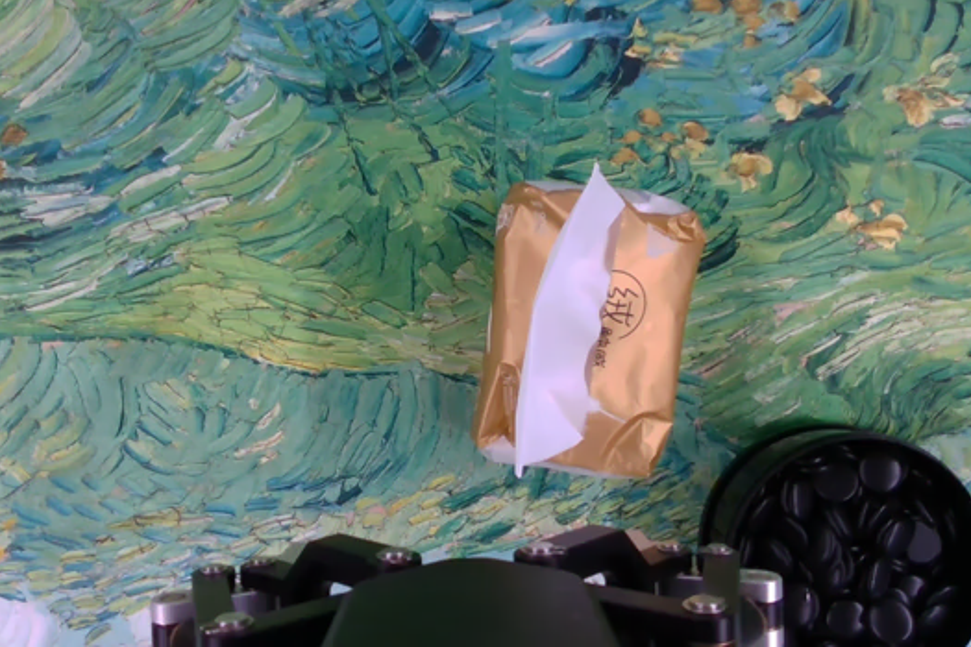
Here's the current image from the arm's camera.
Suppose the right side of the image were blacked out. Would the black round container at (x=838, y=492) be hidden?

yes

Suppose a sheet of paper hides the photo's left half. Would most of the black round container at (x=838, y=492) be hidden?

no

